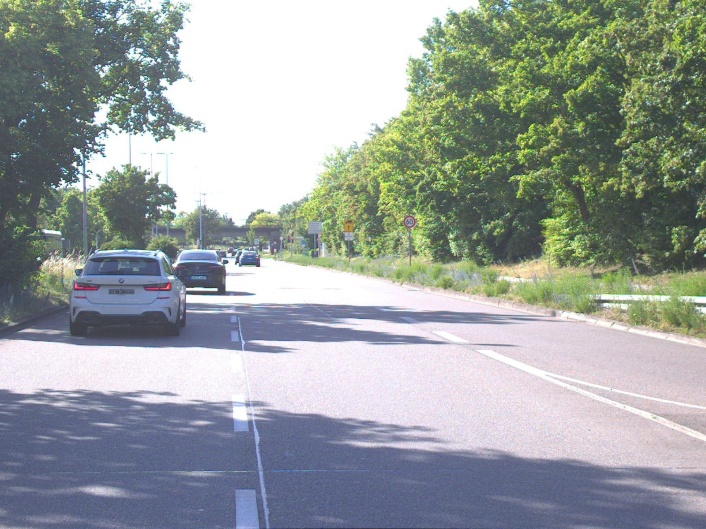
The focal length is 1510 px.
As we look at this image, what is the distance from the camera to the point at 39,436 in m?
11.9

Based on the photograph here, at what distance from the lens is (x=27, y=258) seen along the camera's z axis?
31.9 m

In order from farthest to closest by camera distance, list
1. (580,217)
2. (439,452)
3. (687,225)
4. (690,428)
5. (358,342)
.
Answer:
(580,217) → (687,225) → (358,342) → (690,428) → (439,452)

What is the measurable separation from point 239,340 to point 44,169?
11578 mm

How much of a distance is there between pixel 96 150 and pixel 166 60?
33.6ft

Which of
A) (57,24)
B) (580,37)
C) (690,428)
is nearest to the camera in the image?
(690,428)

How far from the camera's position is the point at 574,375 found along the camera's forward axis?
1850cm

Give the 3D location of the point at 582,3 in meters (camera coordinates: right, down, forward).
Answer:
(7.62, -8.64, 50.23)

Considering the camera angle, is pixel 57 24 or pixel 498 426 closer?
pixel 498 426

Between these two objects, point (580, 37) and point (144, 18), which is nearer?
point (144, 18)

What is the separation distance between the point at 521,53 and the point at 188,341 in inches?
1288

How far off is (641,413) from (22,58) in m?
21.9

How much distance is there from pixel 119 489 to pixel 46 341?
14526 mm

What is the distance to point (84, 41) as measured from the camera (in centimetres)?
3392

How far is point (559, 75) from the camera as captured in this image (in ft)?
158

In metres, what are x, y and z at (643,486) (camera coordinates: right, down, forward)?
(1.87, 1.41, 9.71)

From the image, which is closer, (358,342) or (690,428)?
(690,428)

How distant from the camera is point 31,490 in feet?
30.8

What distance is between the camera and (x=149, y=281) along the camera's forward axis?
2389 centimetres

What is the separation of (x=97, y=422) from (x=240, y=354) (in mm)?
7989

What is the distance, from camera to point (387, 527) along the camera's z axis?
821 cm

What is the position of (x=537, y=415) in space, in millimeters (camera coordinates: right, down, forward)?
(1668, 1356, 13640)

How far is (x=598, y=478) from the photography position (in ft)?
33.1
